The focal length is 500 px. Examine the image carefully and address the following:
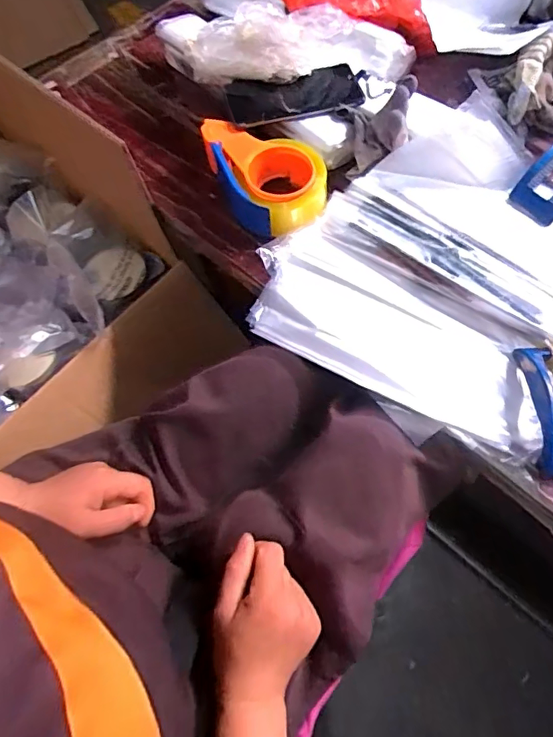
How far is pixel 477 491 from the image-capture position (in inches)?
41.21

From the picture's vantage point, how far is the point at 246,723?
0.42 metres

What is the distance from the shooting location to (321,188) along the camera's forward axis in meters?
0.57

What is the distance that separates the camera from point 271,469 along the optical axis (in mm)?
549

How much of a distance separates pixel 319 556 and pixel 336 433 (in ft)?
0.36

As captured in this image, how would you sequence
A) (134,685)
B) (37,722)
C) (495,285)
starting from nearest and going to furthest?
(37,722)
(134,685)
(495,285)

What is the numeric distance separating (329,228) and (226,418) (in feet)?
0.78

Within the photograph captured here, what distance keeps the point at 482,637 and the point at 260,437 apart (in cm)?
76.9

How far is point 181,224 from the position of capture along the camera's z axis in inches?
24.77

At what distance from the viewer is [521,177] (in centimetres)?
55.2

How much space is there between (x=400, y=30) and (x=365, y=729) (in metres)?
1.21

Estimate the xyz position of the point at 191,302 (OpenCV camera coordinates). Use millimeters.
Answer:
(-117, -103, 740)

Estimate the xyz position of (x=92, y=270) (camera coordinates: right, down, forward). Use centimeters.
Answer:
(-26.0, -15.1, 76.2)

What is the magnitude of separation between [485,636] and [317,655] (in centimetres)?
71.6

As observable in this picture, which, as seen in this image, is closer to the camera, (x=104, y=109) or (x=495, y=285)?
(x=495, y=285)

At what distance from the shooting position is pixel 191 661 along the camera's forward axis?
456 mm

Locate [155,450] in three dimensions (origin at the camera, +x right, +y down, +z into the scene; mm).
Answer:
(-118, 75, 558)

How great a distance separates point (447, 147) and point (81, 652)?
0.54 metres

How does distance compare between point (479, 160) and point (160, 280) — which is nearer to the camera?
point (479, 160)

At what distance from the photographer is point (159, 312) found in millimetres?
737

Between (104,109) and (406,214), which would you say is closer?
(406,214)

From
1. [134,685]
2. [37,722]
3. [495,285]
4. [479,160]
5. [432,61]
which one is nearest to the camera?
[37,722]

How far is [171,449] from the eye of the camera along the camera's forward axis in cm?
55.6
